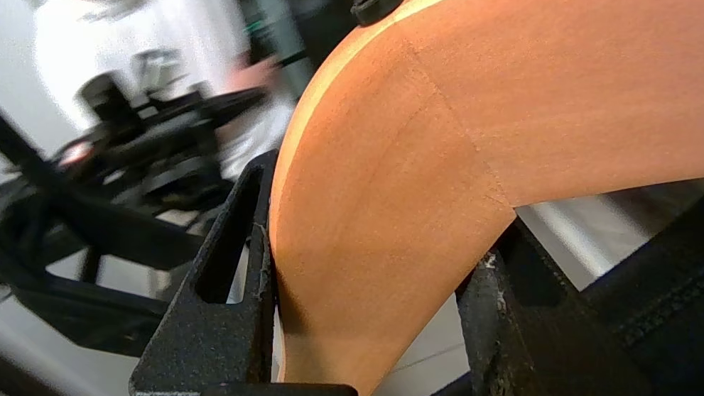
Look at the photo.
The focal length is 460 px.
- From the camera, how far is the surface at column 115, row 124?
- 52 centimetres.
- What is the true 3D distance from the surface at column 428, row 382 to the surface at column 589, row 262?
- 57 centimetres.
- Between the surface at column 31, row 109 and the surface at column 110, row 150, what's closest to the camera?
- The surface at column 110, row 150.
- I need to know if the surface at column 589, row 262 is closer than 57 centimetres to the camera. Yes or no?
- No.
